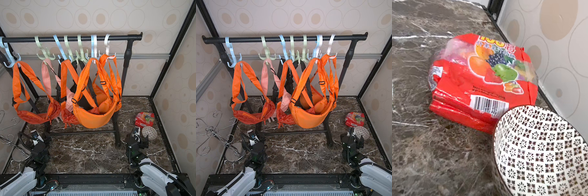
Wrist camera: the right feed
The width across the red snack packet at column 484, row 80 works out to 13.6 cm.
